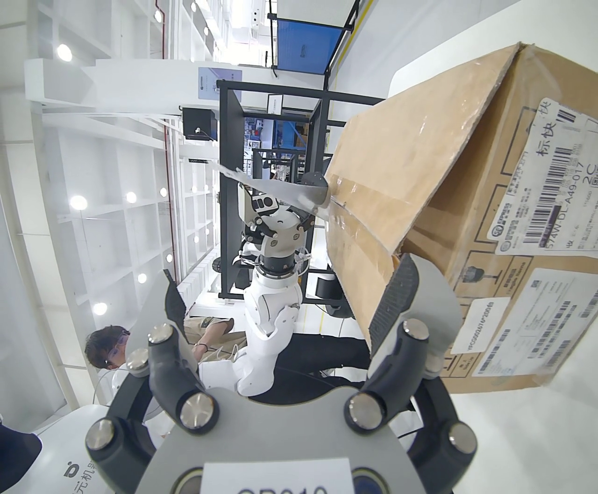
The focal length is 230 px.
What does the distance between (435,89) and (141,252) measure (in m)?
5.398

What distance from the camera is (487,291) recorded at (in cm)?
14.2

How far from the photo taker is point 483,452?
232 mm

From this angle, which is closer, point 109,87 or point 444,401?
point 444,401

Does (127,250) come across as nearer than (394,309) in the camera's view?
No

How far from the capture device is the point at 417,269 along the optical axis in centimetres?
8.7

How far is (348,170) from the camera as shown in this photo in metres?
0.289

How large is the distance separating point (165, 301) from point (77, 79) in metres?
4.195

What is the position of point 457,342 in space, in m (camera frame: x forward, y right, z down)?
(0.158, 0.120, 0.075)

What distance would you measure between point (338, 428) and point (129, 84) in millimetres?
3970

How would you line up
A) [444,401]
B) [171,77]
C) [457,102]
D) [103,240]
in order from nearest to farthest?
[444,401] < [457,102] < [171,77] < [103,240]

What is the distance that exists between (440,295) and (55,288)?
171.64 inches

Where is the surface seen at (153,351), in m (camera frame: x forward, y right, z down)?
(0.070, -0.044, 0.035)

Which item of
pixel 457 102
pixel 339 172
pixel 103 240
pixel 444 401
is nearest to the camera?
pixel 444 401

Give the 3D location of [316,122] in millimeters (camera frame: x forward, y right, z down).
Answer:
(840, 89, -441)

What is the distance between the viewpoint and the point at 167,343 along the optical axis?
0.073 metres

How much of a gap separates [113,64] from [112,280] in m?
3.277

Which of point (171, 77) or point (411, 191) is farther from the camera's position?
point (171, 77)

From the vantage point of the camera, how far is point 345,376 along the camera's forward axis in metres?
0.957

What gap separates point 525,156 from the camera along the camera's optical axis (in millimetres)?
109

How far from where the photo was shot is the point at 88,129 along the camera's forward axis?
3239 mm

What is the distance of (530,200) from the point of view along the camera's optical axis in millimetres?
118

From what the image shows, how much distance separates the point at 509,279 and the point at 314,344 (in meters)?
0.901
